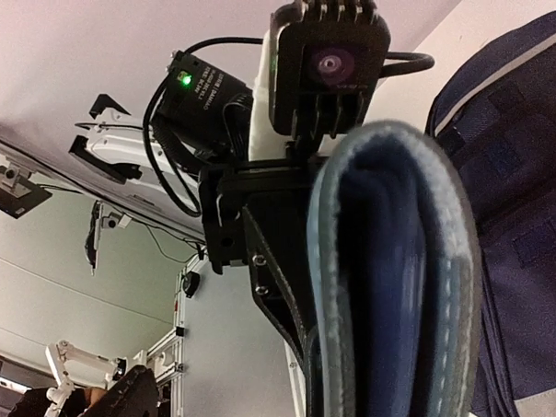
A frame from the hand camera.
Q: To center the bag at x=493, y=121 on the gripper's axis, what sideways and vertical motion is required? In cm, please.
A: right: 17.1 centimeters and up: 7.2 centimeters
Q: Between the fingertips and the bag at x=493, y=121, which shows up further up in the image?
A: the bag at x=493, y=121
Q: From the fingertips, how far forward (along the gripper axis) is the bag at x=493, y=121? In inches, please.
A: 5.3 inches
